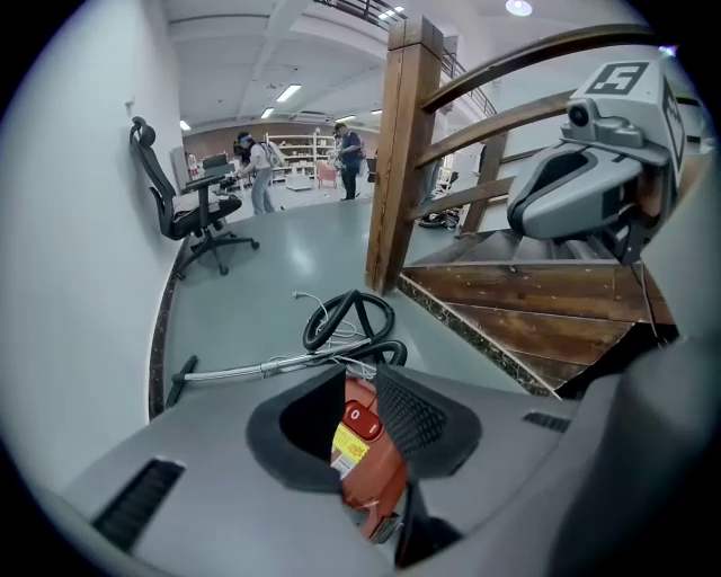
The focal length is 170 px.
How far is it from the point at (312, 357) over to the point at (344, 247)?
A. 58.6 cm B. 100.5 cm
B

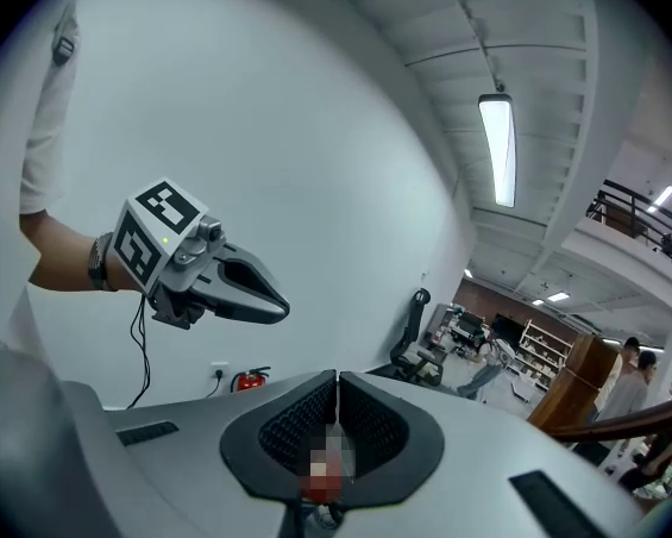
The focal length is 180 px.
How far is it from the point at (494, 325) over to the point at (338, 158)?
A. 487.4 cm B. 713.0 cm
B

